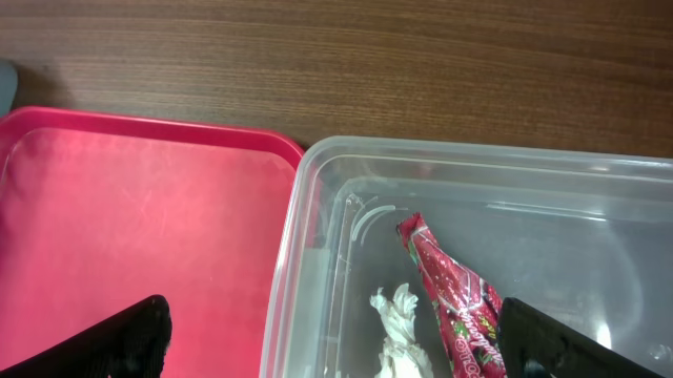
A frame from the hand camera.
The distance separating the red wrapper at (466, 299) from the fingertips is 0.149 m.
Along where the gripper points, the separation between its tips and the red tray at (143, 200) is 0.173 m.
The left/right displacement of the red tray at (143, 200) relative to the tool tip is 0.155 m to the left.
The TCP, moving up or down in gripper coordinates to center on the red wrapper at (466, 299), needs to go 0.081 m down.
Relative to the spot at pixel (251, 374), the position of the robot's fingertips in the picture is higher.
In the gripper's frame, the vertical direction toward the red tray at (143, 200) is down.
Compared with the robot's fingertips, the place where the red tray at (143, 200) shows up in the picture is higher.
